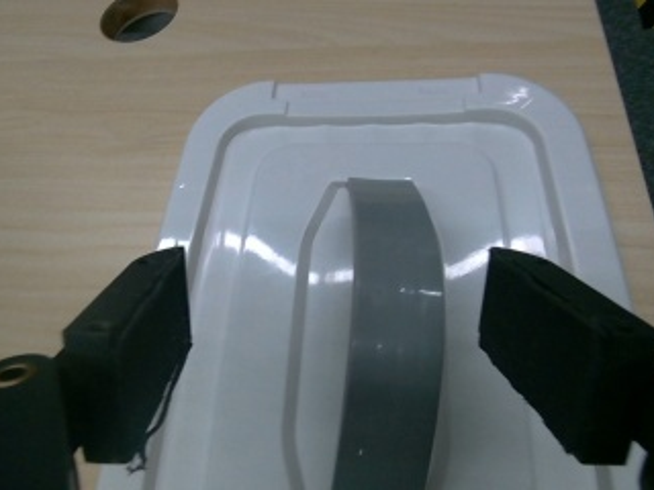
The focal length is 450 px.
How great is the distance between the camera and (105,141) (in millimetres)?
218

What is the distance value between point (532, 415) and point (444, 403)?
0.027 metres

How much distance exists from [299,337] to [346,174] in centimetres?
7.4

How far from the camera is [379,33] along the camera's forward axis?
0.233m

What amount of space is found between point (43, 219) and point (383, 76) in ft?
0.580

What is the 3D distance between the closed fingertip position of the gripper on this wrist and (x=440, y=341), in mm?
33

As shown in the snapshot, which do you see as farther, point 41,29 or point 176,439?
point 41,29

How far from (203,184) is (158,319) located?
0.122 m

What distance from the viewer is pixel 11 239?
0.645 ft

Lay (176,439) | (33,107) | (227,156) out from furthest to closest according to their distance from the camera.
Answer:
(33,107) → (227,156) → (176,439)

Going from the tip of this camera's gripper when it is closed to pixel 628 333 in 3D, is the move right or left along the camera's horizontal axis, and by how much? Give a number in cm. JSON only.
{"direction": "right", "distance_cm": 4.3}

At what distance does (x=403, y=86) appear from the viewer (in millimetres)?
208

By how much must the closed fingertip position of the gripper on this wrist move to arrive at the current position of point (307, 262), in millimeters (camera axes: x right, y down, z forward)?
(-9, 0, 64)

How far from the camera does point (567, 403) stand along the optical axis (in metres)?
0.076

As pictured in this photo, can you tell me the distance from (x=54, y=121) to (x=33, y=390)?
221mm

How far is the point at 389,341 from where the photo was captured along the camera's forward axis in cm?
11.6

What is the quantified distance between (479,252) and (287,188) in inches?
3.23

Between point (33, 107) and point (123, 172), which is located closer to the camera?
point (123, 172)

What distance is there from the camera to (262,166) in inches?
7.77

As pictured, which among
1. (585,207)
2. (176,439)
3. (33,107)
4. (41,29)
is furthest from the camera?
(41,29)

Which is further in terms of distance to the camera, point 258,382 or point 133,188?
point 133,188

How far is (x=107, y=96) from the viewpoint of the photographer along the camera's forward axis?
9.15 inches

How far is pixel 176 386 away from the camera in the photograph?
0.157 meters

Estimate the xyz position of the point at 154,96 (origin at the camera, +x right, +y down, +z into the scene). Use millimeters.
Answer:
(-92, -79, 229)

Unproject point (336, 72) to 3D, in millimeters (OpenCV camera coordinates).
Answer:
(4, -87, 223)

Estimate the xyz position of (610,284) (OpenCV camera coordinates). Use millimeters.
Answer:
(98, 14, 160)

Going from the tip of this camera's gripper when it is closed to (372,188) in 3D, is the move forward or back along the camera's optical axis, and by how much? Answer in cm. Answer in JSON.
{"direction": "forward", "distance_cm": 4.6}
